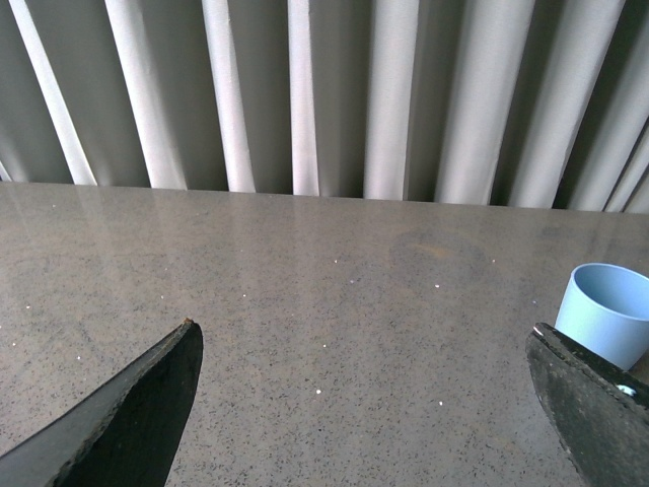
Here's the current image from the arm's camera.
Q1. How far does the arm still need to advance before the fingertips are even with the blue cup at pixel (614, 314)? Use m.
A1. roughly 0.175 m

Q2. How far does the blue cup at pixel (614, 314) sit to either side of the jaws? Use m.
A2. right 0.225 m

